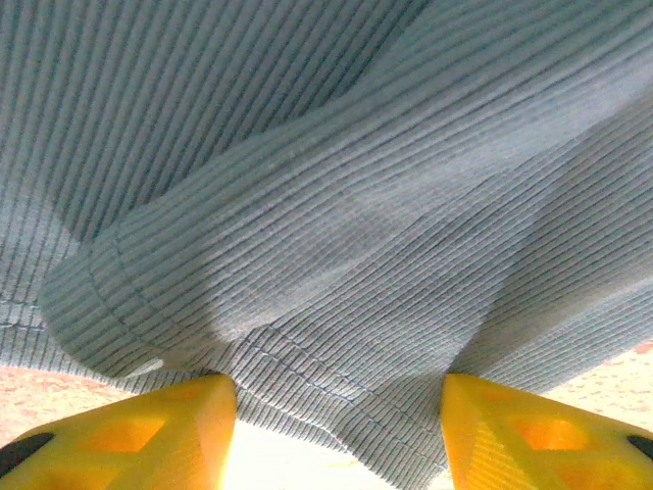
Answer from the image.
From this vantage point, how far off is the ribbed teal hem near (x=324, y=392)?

Looks like 8.8cm.

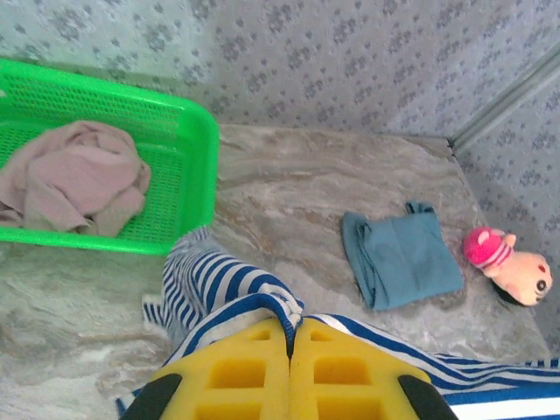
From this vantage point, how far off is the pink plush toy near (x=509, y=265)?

Looks like 66.7cm.

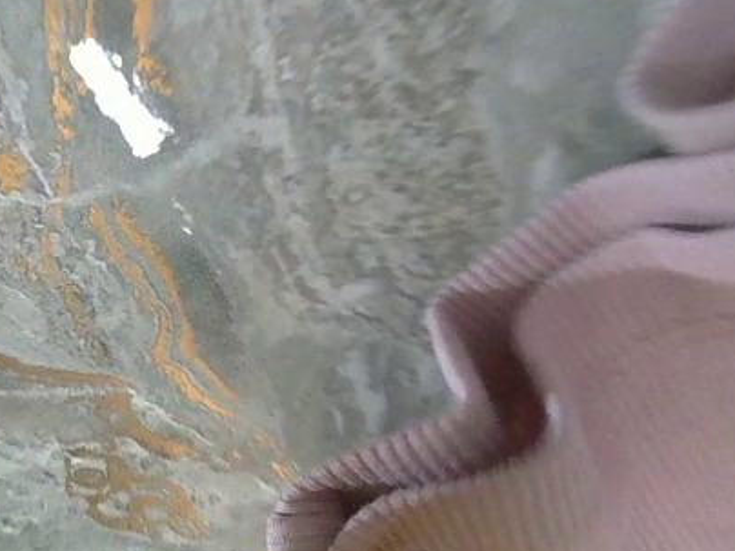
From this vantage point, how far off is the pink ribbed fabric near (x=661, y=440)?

Looks like 9.8cm.

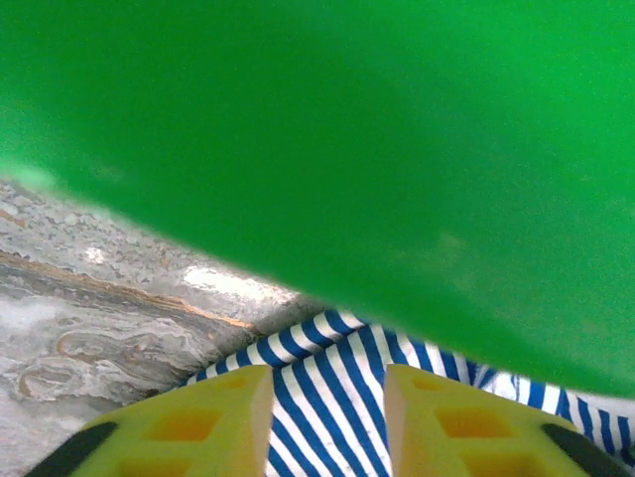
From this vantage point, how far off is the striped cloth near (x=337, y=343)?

Looks like 14.9cm.

